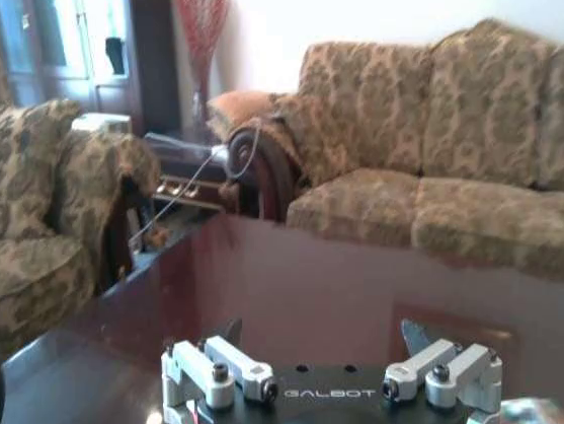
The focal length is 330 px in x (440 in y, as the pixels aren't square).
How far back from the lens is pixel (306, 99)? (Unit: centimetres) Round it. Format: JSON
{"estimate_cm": 168}
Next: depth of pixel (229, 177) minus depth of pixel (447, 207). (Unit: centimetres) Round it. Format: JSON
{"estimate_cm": 31}
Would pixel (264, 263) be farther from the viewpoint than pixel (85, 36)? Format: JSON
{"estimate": false}
